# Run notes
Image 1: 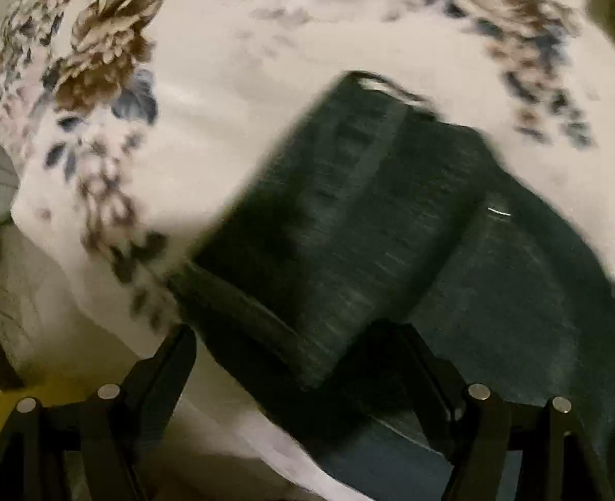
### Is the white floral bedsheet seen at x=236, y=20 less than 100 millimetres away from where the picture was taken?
No.

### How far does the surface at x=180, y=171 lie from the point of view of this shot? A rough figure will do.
Around 202 millimetres.

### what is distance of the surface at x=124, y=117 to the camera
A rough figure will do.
Around 214 millimetres.

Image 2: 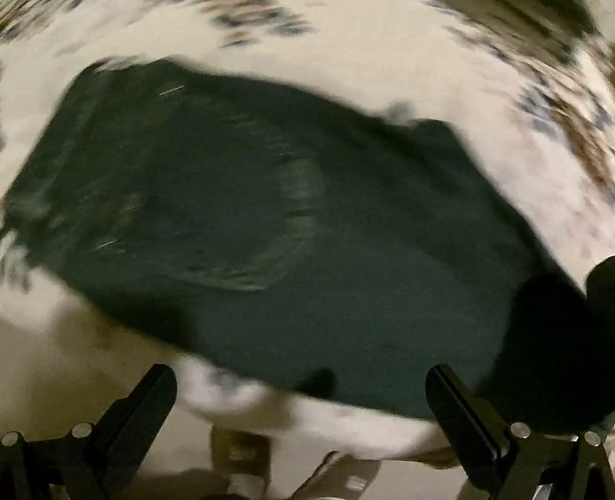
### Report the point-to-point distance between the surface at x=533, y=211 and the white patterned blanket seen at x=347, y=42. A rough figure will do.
Around 221 millimetres.

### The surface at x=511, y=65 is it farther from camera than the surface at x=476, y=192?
Yes.

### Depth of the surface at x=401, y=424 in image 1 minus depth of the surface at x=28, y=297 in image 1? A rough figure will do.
Around -649 millimetres.

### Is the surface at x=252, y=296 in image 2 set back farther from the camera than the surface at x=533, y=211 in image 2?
No.

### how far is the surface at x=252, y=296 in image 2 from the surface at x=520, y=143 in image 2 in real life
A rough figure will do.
Around 282 millimetres.

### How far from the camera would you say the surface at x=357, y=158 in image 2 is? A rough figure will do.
Around 192 millimetres.

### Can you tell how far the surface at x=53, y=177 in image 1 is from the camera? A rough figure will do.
Around 220 millimetres.

